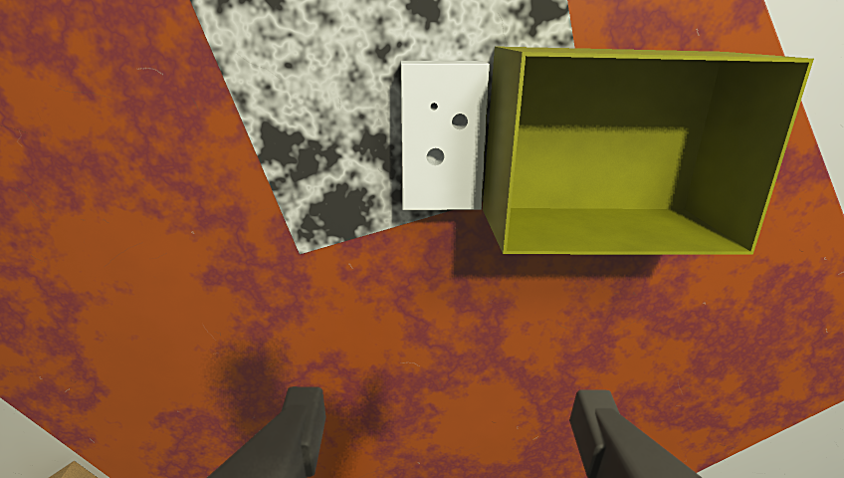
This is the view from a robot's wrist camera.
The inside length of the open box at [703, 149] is 15.3 cm.
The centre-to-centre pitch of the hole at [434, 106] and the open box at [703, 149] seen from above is 12.2 cm.
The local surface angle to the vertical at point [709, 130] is 1°.
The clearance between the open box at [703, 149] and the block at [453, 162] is 0.6 cm.
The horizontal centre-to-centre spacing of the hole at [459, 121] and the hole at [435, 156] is 2.7 cm.
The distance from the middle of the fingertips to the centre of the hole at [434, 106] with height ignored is 5.0 cm.
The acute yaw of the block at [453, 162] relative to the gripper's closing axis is 89°.
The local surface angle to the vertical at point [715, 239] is 0°.
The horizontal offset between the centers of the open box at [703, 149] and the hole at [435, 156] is 11.8 cm.
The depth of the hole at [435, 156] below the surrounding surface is 1.3 cm.
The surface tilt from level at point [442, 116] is 0°.
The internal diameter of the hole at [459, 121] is 1.0 cm.
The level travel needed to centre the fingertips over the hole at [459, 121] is 4.7 cm.
